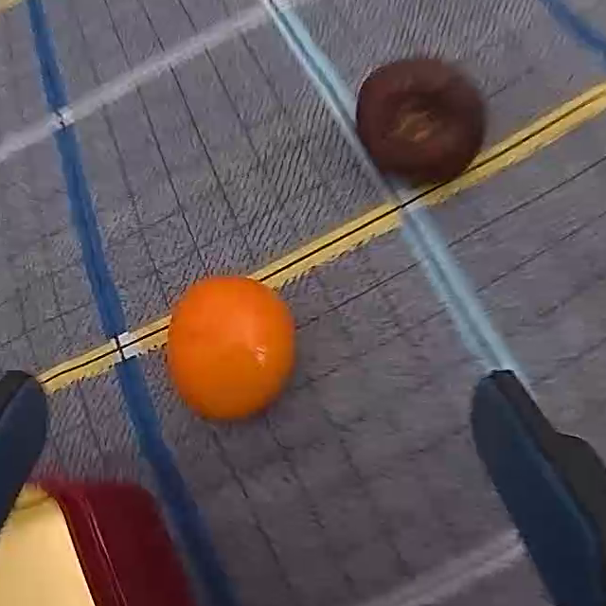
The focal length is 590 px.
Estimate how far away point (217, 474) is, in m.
0.159
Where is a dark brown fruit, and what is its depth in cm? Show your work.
Location: (418, 119)
Opposite edges: (393, 62), (452, 180)
Span in pixels = sqrt((452 - 393)**2 + (180 - 62)**2) = 132 px
Physical span ~ 3.9 cm
Depth = focal length * physical span / span in pixels = 590 * 3.9 / 132 = 17.4 cm
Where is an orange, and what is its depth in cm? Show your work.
Location: (232, 348)
Opposite edges: (229, 276), (229, 421)
Span in pixels = 421 - 276 = 145 px
Physical span ~ 3.8 cm
Depth = focal length * physical span / span in pixels = 590 * 3.8 / 145 = 15.5 cm
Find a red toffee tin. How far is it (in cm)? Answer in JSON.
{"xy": [161, 597], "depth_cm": 12.8}
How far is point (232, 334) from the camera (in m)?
0.144
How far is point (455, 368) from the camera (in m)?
0.156
